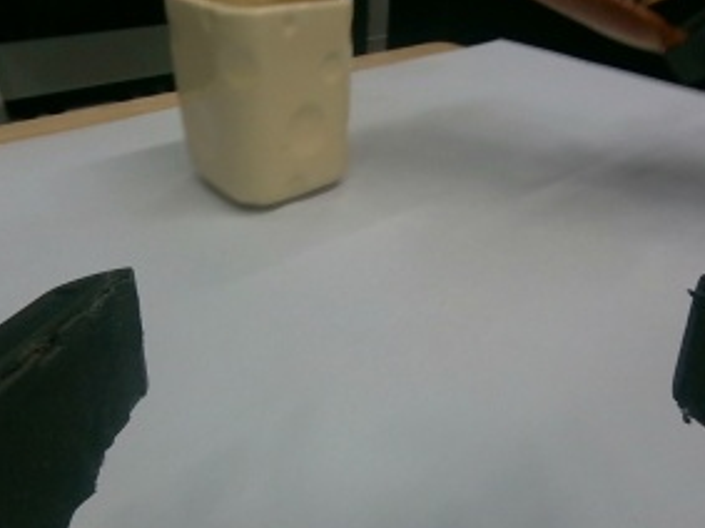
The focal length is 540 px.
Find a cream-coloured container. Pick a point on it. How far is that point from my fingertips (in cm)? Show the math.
Where the fingertips would meet: pixel (406, 281), depth ≈ 11.2 cm
Cream-coloured container: pixel (260, 28), depth ≈ 25.9 cm
Ahead = object depth - fingertip depth = 25.9 - 11.2 = 14.7 cm
Right of the fingertips ≈ -5.7 cm
Down from the fingertips ≈ -11.9 cm
Total distance = sqrt(ahead^2 + right^2 + down^2) = sqrt(14.7^2 + (-5.7)^2 + (-11.9)^2) = 19.8 cm
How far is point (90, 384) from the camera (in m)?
0.076
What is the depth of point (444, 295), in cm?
26.4
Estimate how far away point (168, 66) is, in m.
1.717
